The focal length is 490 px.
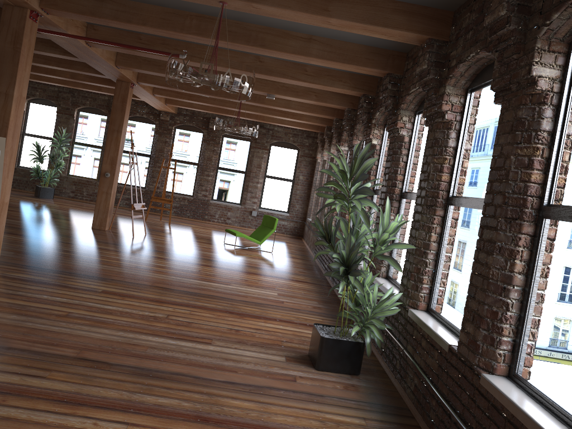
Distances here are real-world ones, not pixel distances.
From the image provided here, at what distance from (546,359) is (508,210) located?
869mm

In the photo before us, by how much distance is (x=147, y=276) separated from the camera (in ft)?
22.5

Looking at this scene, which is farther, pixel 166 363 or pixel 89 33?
pixel 89 33

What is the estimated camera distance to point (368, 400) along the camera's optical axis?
397 cm

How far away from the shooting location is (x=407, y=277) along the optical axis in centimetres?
461

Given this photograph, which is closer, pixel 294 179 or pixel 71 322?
pixel 71 322

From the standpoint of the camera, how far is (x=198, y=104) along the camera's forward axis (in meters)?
13.1

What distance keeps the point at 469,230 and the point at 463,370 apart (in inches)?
44.0

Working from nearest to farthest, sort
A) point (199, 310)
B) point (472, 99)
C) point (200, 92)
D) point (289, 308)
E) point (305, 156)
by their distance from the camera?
1. point (472, 99)
2. point (200, 92)
3. point (199, 310)
4. point (289, 308)
5. point (305, 156)

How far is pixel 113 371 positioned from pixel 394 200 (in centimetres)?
359

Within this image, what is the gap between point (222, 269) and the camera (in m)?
8.26

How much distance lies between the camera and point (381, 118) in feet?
23.5

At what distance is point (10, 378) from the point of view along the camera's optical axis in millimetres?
3307

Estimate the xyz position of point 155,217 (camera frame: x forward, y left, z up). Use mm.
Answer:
(14052, 3720, -737)

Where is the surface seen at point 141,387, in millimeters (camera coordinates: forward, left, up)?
(3496, 1024, -1387)

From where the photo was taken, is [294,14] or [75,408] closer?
[75,408]

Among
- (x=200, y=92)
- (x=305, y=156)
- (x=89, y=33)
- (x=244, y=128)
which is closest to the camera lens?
(x=200, y=92)

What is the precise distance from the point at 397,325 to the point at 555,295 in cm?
216

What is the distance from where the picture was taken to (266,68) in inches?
288

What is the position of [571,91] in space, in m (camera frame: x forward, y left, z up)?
(2.86, -1.65, 0.58)

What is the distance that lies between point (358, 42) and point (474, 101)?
204cm

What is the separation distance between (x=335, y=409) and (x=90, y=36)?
614cm

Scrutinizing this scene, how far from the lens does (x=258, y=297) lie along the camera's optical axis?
675 cm
